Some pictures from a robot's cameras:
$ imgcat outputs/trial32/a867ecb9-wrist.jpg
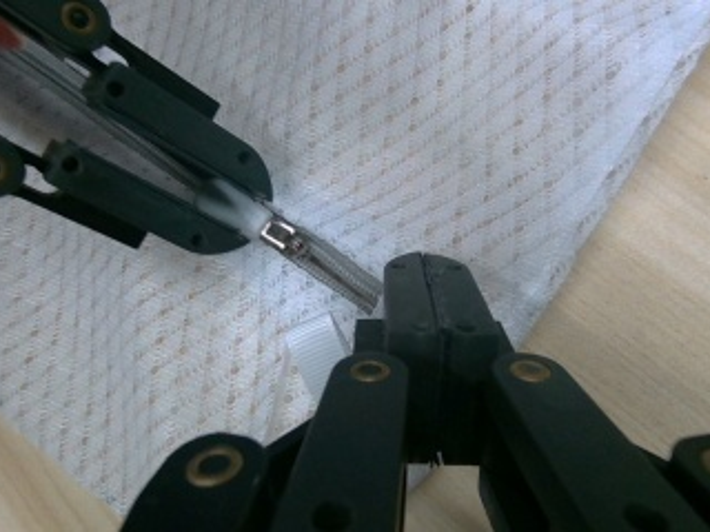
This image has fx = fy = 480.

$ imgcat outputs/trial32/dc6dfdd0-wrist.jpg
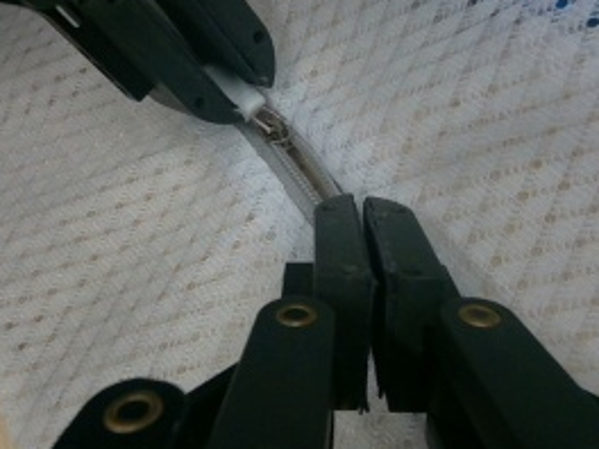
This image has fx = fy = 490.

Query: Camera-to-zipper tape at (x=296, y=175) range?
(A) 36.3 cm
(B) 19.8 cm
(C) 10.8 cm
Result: (C)
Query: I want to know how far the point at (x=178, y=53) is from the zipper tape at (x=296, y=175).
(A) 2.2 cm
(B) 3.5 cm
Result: (B)
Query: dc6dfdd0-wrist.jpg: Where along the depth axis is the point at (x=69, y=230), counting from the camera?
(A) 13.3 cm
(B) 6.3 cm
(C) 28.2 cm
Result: (A)
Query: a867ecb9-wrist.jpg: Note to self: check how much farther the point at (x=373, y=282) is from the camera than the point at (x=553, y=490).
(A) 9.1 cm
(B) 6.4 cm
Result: (B)
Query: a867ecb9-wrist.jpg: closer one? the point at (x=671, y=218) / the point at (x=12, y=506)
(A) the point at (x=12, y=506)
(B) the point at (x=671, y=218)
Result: (B)
